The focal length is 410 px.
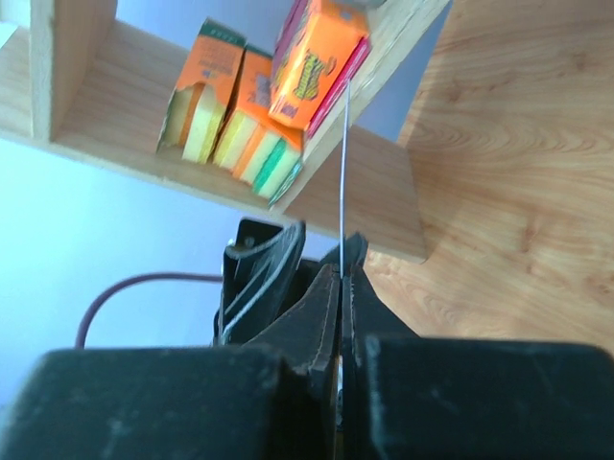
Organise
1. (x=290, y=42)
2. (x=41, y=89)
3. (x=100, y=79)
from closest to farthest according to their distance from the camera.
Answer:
1. (x=41, y=89)
2. (x=290, y=42)
3. (x=100, y=79)

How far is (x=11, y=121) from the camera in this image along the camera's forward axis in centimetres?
35.8

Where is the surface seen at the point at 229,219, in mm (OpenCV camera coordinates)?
(-123, -16, 677)

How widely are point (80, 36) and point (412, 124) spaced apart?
45.5 cm

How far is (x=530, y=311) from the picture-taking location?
35.9 cm

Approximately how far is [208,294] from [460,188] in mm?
442

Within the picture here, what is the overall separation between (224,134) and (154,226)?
30.1 cm

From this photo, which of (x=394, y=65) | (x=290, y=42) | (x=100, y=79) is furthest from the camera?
(x=100, y=79)

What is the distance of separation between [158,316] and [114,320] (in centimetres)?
6.5

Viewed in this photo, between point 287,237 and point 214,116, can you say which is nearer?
point 287,237

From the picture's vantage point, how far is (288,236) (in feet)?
0.71

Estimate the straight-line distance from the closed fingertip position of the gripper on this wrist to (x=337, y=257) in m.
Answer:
0.09

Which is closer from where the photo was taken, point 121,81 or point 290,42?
point 290,42

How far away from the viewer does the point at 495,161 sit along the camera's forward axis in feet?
1.47

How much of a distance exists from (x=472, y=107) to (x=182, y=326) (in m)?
0.57

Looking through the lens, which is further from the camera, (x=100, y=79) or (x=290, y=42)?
(x=100, y=79)

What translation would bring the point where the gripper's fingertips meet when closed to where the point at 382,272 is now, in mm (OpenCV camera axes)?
(105, 45, 448)

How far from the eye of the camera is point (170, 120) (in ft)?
1.28

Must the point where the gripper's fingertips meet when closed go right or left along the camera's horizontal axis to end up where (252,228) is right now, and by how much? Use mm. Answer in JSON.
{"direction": "left", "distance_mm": 52}

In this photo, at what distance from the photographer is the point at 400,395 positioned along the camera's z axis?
0.102ft

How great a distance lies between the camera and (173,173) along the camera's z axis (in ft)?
1.32

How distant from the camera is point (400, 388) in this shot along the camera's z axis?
31 millimetres

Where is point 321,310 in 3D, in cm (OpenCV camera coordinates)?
(0.4, 2.0, 10.1)

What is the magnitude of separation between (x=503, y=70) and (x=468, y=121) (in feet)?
0.23

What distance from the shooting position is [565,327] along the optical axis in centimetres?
32.4

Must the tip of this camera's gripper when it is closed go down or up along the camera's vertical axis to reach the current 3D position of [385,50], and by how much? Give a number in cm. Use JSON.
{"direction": "up", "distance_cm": 14.7}

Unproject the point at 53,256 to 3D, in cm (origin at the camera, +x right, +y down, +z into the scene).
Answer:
(-36.8, 3.8, 62.6)
